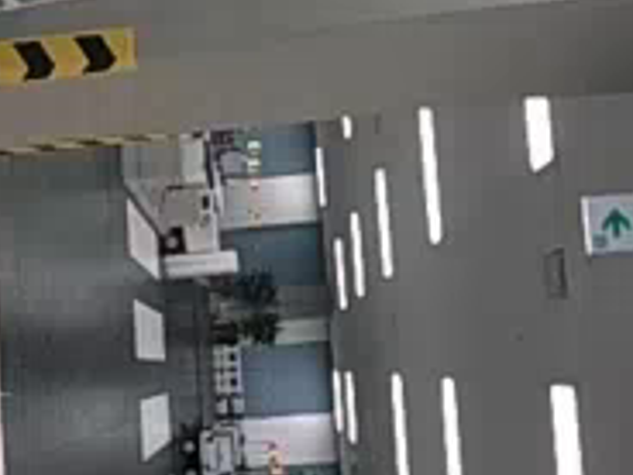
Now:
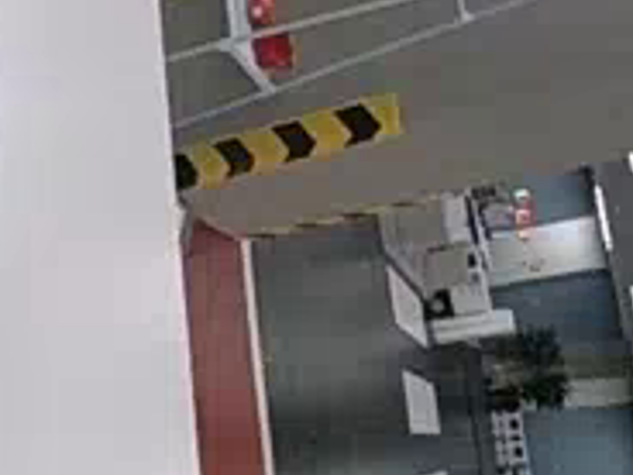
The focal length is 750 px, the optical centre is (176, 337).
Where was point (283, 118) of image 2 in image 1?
[25, 36]
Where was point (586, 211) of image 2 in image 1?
[307, 169]
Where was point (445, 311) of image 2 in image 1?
[178, 247]
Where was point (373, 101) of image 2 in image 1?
[110, 33]
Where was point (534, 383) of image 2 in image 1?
[253, 321]
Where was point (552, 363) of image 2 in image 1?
[268, 303]
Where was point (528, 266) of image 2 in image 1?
[253, 213]
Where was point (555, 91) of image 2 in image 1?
[266, 52]
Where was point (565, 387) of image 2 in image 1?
[278, 326]
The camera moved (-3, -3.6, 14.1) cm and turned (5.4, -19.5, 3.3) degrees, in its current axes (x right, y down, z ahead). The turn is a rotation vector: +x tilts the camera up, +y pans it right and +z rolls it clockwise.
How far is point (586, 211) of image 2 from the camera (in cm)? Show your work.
Same point in image 1: (307, 169)
Lens distortion: small
With the camera's turn undone = (307, 169) rotated by (-5.4, 19.5, -3.3) degrees = (584, 210)
Shift in x = 584 − 586 = -2 px, too small to triangulate
Estimated depth ≈ 1240.1 cm
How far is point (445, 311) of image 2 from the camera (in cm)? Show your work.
Same point in image 1: (178, 247)
Lens distortion: small
With the camera's turn undone = (178, 247) rotated by (-5.4, 19.5, -3.3) degrees = (439, 308)
Shift in x = 439 − 445 = -6 px, too small to triangulate
Estimated depth ≈ 878.7 cm
